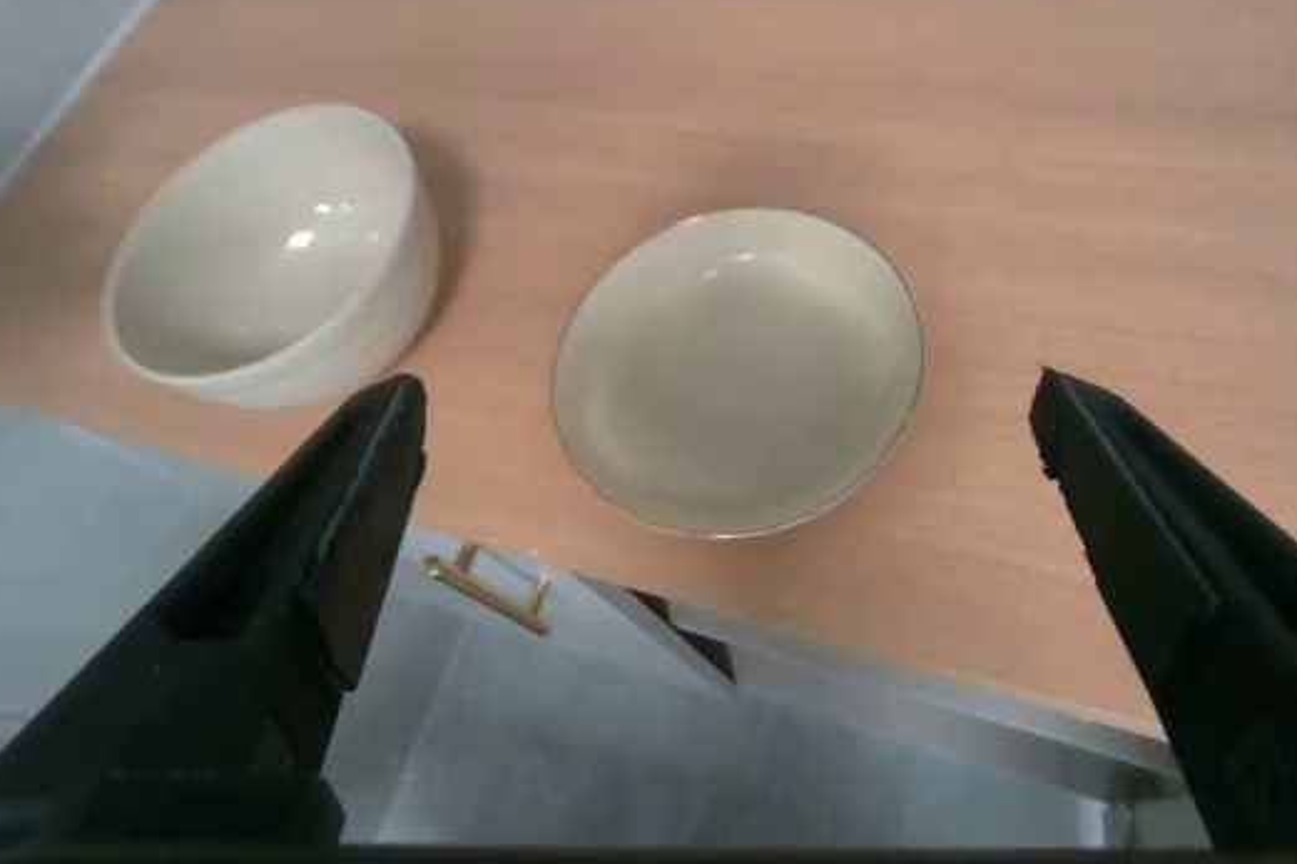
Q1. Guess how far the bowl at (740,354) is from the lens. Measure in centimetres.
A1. 32.1

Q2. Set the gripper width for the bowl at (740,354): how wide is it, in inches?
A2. 5.6

